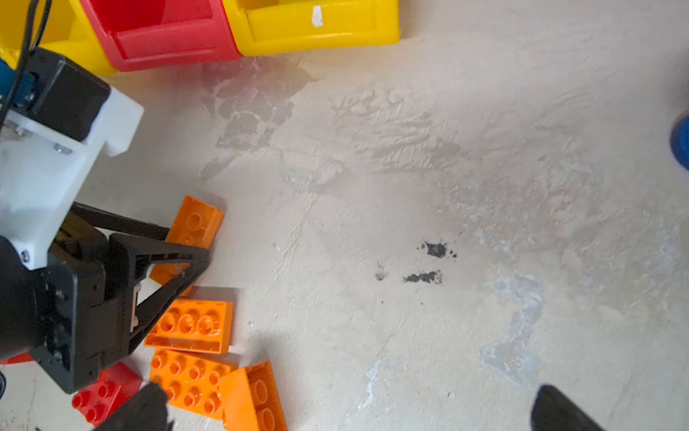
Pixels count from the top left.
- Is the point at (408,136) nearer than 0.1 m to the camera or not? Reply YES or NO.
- NO
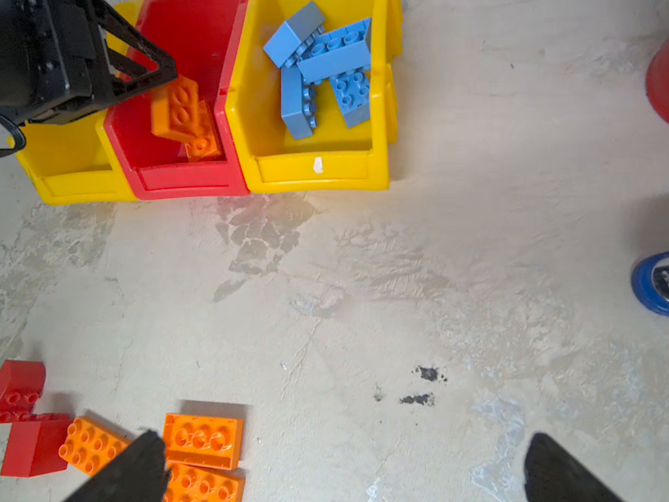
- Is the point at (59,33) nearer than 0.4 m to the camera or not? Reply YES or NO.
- YES
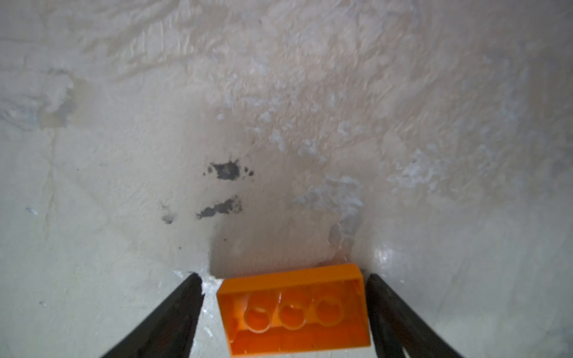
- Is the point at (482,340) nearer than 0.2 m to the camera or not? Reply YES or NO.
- YES
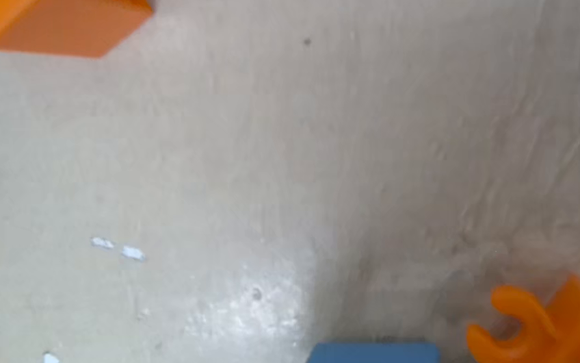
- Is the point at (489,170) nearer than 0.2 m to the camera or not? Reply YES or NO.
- YES
